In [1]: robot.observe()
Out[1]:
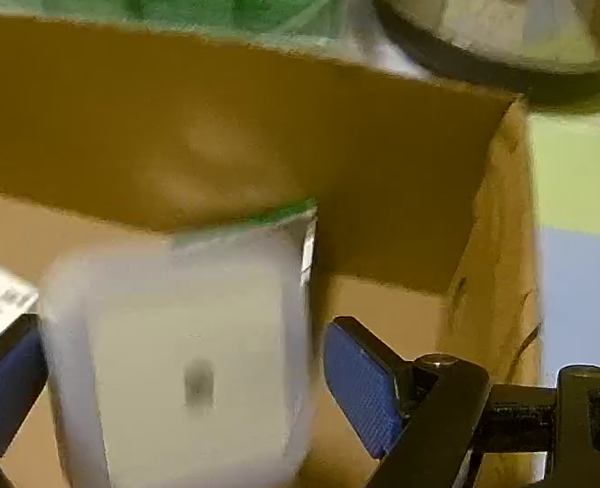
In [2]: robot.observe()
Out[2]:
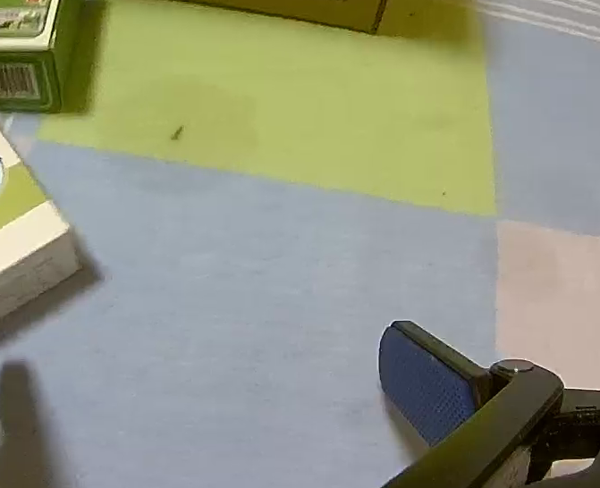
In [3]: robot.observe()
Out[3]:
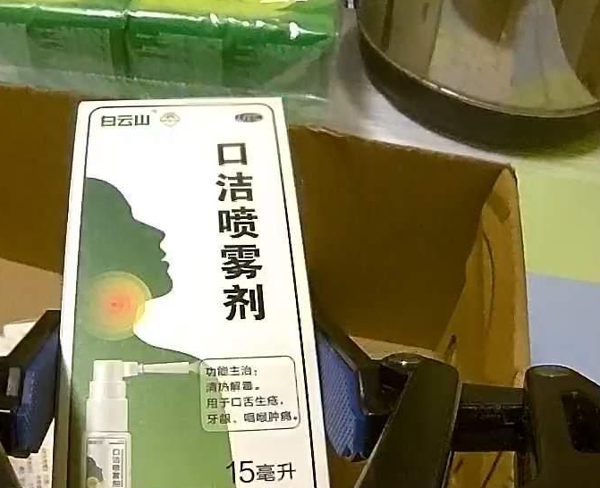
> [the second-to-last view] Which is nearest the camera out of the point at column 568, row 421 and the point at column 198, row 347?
the point at column 568, row 421
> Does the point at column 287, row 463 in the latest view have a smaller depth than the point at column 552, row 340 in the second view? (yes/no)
yes
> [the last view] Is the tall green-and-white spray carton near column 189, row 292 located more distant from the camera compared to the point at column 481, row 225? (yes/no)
no
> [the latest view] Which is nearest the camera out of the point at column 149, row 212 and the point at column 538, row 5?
the point at column 149, row 212
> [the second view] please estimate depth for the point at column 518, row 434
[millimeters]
81 millimeters
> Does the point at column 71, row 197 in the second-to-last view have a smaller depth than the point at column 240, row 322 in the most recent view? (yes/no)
no
